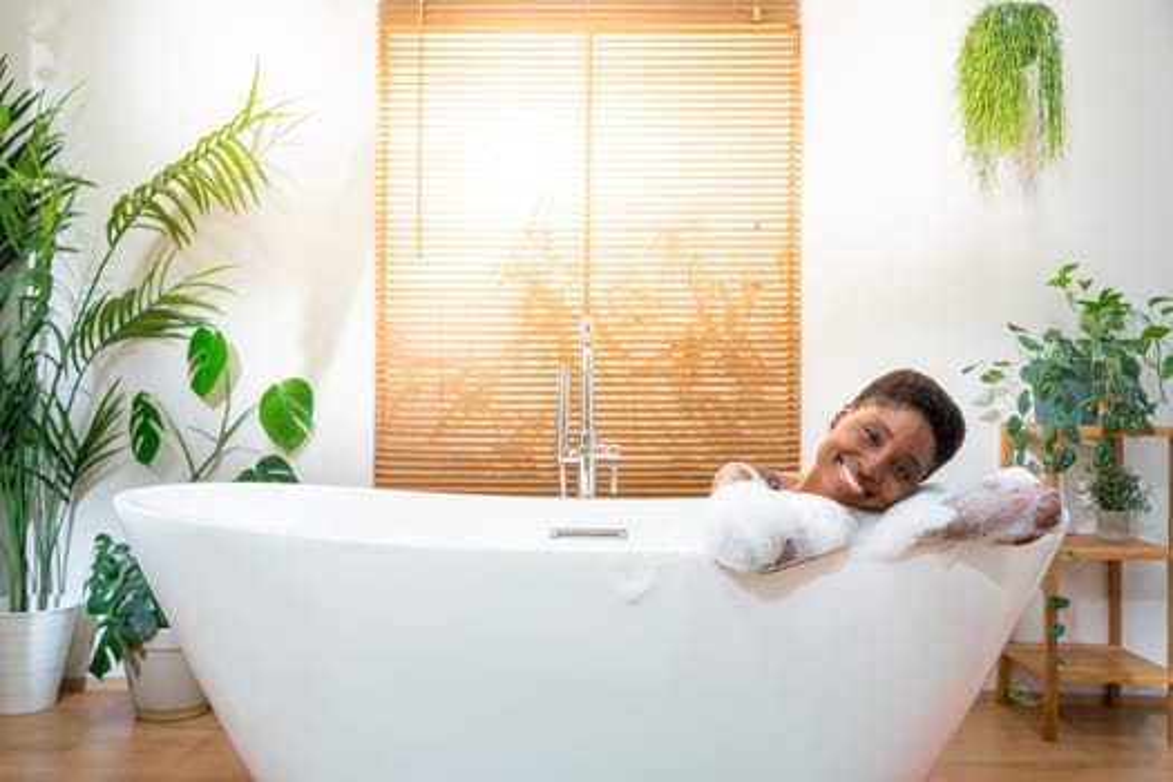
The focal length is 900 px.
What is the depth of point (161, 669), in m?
2.418
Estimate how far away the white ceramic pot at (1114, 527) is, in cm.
251.0
